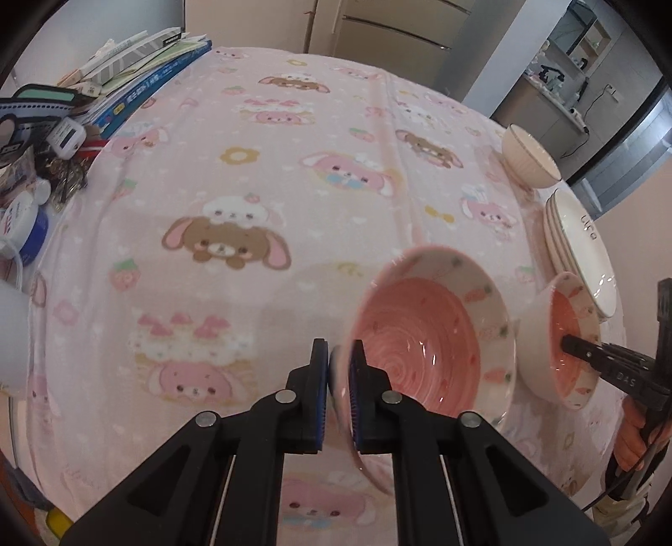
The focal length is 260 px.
Where in the image can you see a cream bowl? column 530, row 155
Estimate how far from the lens the pink cartoon-print cloth at column 260, row 202 is. Answer in centimetres. 18.8
Depth to pixel column 427, row 198, please. Answer in centimetres. 23.0
